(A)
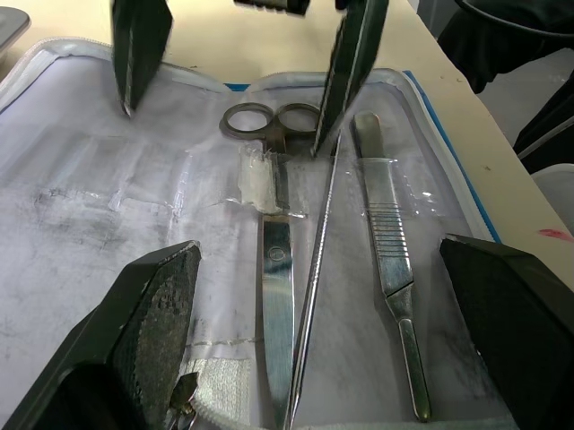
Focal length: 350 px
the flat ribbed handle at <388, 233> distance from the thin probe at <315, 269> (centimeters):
2.6
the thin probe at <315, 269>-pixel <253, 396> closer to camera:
pixel <253, 396>
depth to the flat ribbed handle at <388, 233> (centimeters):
10.9
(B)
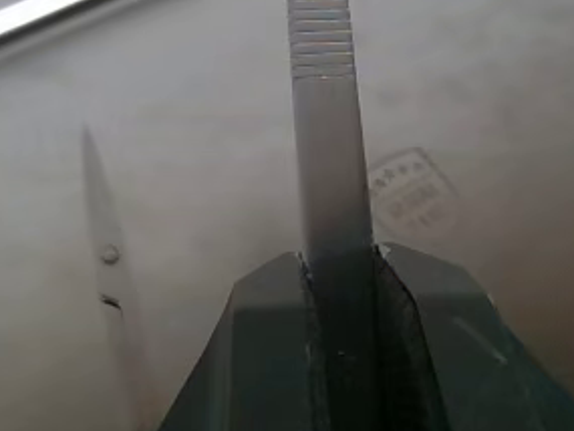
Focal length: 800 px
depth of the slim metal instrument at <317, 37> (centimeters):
10.6
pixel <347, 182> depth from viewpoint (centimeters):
9.7
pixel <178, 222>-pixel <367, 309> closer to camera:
pixel <367, 309>
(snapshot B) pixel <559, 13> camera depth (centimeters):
19.8
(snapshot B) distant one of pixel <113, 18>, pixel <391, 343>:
pixel <113, 18>
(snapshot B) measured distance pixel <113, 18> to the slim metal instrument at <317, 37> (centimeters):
9.2
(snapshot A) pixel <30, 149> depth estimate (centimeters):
12.6
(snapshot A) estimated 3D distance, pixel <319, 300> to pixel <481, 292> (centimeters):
3.9
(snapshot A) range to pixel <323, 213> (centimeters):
11.7
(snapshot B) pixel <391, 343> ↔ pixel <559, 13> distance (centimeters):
14.5
